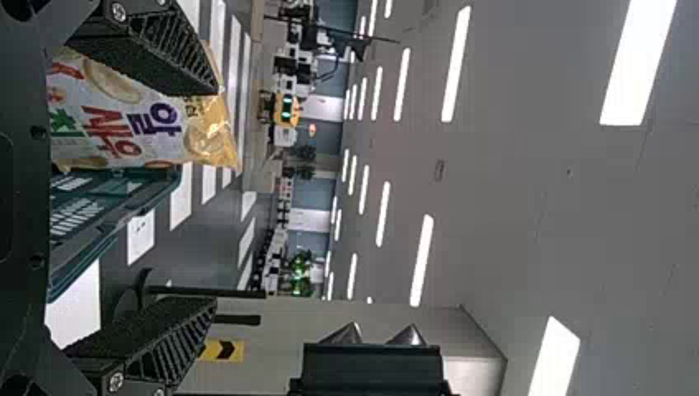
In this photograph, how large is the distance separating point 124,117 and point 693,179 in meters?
2.002

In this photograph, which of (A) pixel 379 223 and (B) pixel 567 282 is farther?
(A) pixel 379 223

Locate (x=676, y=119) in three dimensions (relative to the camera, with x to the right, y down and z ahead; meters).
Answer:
(1.446, -0.340, 1.567)

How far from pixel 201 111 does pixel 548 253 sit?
244.5 cm

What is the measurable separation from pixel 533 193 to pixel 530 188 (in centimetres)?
4.8

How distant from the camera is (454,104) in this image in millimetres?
4025

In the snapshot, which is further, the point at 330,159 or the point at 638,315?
the point at 330,159

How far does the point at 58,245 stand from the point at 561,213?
2481 mm

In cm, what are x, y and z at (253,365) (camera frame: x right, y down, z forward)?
(-65.0, 113.8, 239.1)

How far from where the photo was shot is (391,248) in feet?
19.573

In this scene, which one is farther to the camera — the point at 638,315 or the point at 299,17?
the point at 299,17

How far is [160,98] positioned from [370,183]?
25.559 ft

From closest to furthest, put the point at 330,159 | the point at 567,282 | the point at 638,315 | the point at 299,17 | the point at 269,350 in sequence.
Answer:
the point at 638,315 < the point at 567,282 < the point at 269,350 < the point at 299,17 < the point at 330,159

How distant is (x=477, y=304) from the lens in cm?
312.7

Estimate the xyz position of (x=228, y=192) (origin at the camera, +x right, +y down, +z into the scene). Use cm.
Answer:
(-179.0, -6.1, 527.2)

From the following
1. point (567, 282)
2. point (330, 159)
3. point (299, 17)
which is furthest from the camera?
point (330, 159)

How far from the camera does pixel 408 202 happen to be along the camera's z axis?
535.4 centimetres

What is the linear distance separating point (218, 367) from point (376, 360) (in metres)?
1.213

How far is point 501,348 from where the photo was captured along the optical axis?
2.688 metres

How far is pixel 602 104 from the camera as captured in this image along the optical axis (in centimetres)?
197.7

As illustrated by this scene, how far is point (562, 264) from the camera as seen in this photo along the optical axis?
216.1 cm

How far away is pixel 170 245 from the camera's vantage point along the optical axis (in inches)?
121.09

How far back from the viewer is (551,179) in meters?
2.342
